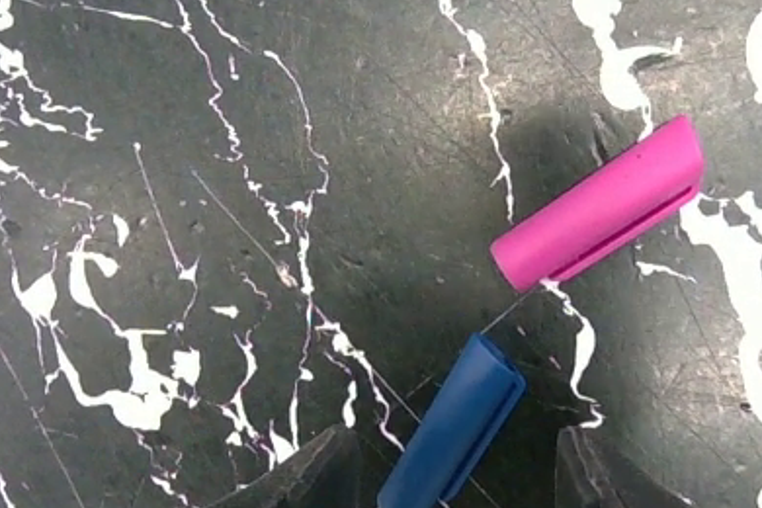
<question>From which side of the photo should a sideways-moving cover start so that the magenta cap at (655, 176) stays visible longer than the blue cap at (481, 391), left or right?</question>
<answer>Left.</answer>
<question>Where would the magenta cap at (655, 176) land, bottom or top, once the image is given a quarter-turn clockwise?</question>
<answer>Bottom.</answer>
